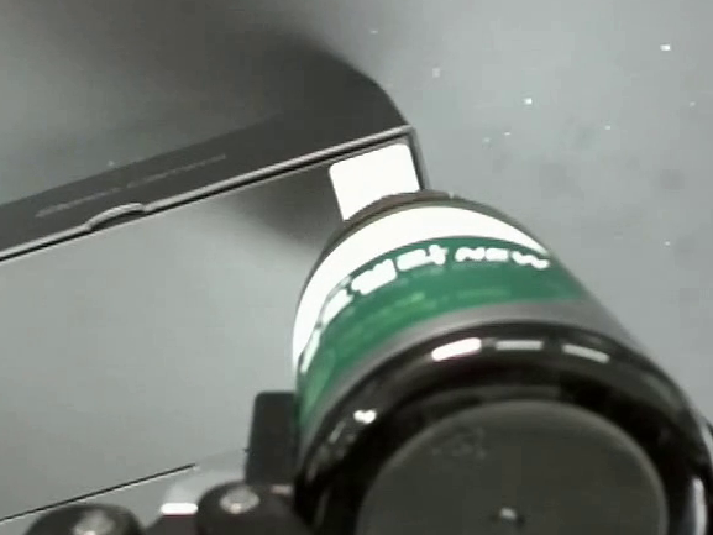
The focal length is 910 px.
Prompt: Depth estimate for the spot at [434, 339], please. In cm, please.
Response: Roughly 13.7 cm.

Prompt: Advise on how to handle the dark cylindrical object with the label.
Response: Grip it firmly around its rounded sides and keep it steady so it doesn't slip or roll.

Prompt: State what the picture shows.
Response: The picture shows a close-up of a dark bottle with a green and white label near a gripper, with a dark-edged box on a grey surface behind it.

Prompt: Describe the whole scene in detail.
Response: A dark cylindrical bottle with a green and white label is seen close up from its base end, next to parts of a black gripper at the bottom of the view. Behind it is a shallow box with a dark edge and a grey interior, with a small white patch near one corner. The surrounding surface is plain grey with scattered bright specks.

